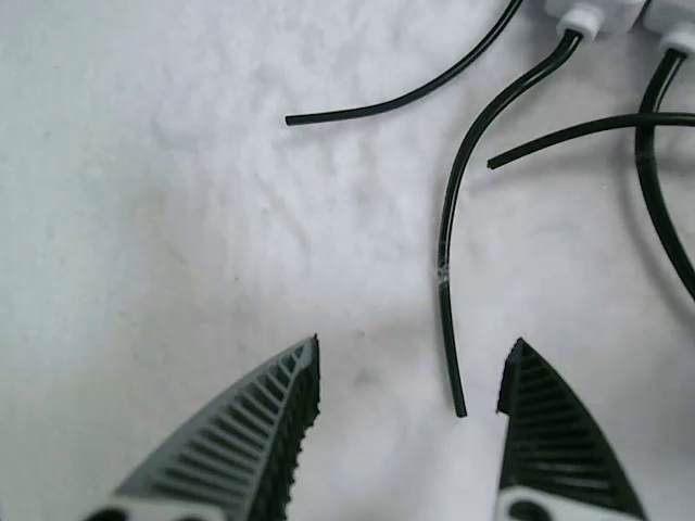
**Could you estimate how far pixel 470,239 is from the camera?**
14.6 centimetres.

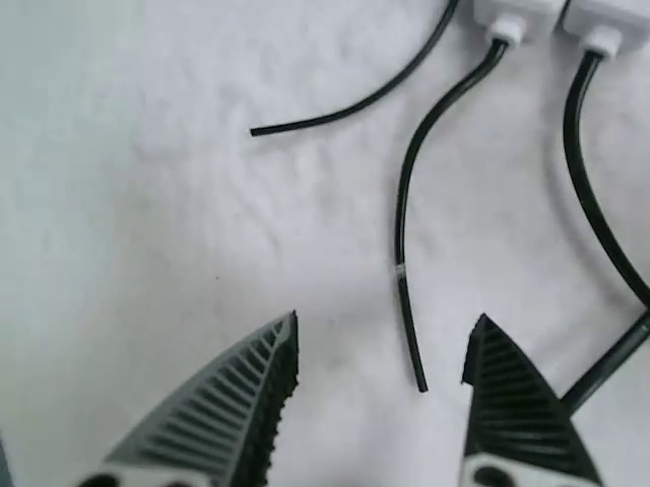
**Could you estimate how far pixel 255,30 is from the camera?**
16.8 centimetres.

